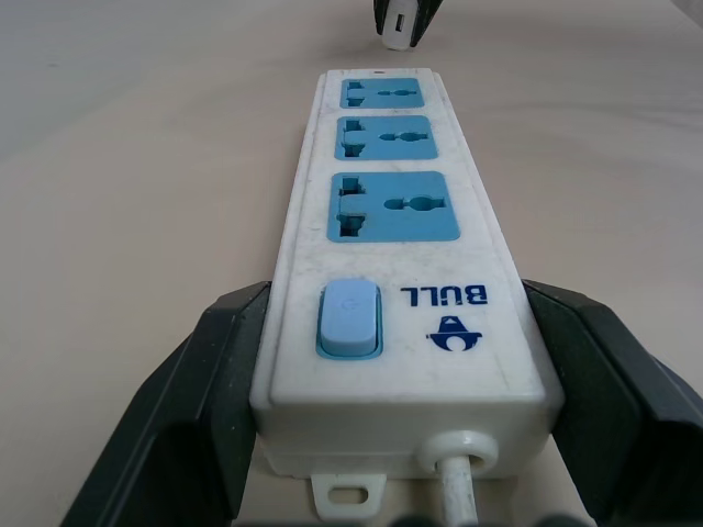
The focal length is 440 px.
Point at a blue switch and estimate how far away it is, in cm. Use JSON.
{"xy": [349, 329], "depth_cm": 8.1}
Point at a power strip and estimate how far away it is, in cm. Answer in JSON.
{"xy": [403, 365], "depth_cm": 7.9}
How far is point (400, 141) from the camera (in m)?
0.146
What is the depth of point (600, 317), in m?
0.074
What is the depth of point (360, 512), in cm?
9.1
